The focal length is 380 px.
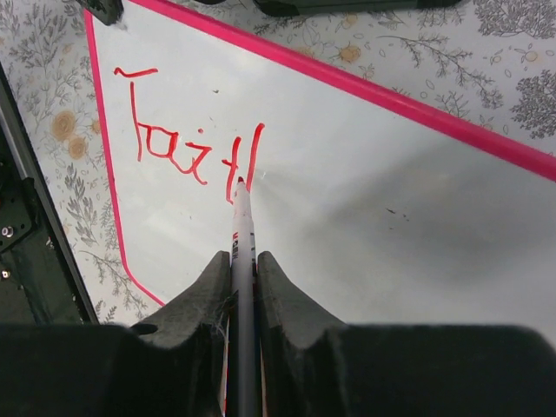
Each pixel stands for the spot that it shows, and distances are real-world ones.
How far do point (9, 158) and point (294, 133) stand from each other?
1.531 ft

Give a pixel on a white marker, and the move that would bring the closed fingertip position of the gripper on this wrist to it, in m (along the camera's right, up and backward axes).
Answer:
(242,235), offset (-0.001, 0.009, -0.001)

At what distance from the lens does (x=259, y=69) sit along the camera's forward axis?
0.165 m

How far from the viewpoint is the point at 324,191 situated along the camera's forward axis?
7.26 inches

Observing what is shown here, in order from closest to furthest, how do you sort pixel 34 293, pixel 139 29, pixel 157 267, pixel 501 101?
pixel 139 29, pixel 157 267, pixel 501 101, pixel 34 293

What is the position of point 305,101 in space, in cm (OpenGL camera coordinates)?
(1.1, 4.6, -16.2)

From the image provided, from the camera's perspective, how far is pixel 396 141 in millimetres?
151

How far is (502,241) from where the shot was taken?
15.2cm

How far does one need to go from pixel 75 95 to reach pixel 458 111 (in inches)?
17.43

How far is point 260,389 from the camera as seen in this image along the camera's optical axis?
8.8 cm

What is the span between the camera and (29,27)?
50.0 cm

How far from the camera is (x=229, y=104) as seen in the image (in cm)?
18.6

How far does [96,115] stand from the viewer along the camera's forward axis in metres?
0.451

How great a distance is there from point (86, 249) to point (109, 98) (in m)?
0.257

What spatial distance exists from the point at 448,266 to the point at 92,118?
1.439 ft

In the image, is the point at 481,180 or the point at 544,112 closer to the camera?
the point at 481,180

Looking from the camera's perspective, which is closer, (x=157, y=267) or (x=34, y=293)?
(x=157, y=267)

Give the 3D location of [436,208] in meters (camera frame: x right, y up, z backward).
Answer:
(0.064, 0.000, -0.159)
